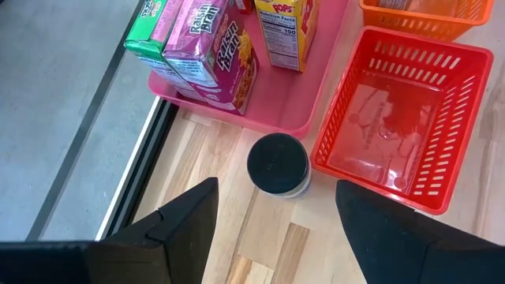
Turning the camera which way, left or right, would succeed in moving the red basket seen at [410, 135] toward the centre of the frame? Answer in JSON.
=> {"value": "right"}
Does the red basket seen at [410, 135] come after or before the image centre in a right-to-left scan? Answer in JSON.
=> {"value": "before"}
